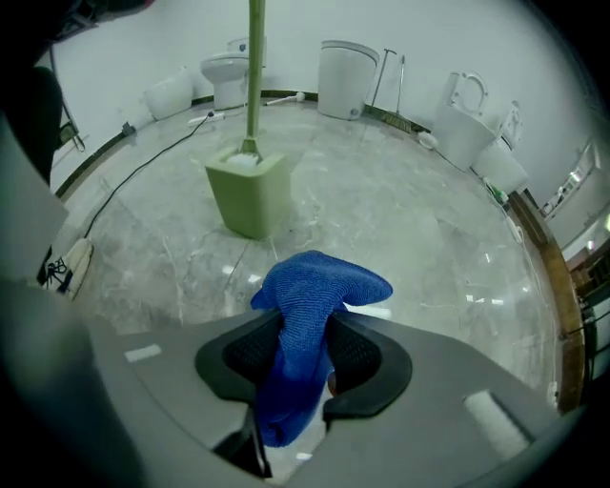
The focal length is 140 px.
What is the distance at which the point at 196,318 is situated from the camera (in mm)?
147

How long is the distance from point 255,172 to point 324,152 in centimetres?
35.9

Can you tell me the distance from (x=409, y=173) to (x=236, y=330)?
0.609m

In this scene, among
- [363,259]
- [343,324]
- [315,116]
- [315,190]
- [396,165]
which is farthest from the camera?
[315,116]

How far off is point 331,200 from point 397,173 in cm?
30.8

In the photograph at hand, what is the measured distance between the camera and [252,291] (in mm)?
178

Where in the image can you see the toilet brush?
[254,57]

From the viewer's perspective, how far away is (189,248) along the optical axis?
0.200m

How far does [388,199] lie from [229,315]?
387 mm

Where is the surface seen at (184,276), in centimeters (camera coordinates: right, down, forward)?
(-18.2, 5.6, 17.4)

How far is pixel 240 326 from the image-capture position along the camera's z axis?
0.068 metres

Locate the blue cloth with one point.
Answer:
[314,285]

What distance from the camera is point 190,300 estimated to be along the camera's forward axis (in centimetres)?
15.8

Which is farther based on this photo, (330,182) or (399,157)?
(399,157)

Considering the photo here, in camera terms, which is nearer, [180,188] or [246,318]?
[246,318]

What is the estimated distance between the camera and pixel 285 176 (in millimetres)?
191

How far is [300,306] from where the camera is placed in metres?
0.090

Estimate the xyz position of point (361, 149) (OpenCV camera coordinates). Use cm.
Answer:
(21.1, -34.5, 47.9)

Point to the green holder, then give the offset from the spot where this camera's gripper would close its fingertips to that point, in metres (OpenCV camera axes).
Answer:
[251, 195], offset (-0.056, -0.103, 0.048)

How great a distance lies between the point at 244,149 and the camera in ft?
0.532
